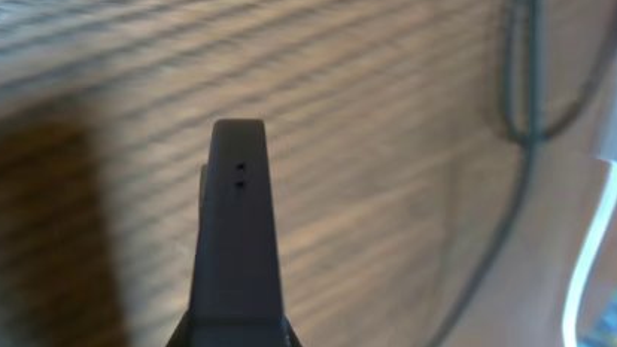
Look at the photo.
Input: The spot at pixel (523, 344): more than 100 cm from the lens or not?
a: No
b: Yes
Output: a
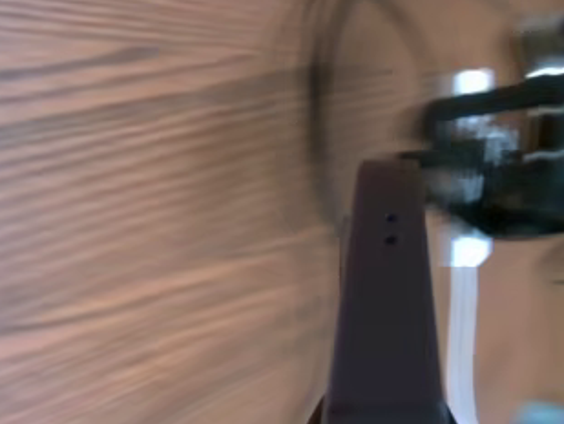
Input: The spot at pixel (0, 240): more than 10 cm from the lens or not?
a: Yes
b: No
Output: a
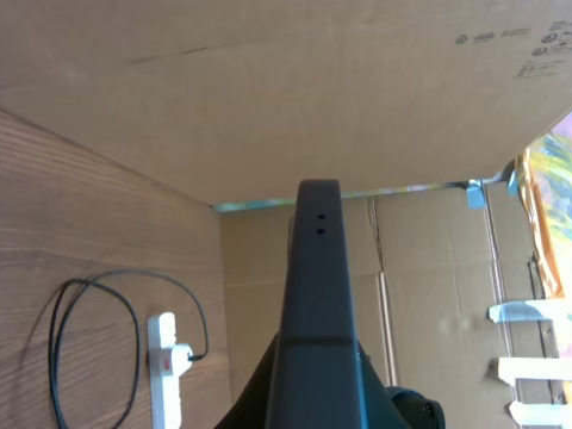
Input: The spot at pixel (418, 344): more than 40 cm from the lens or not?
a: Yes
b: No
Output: a
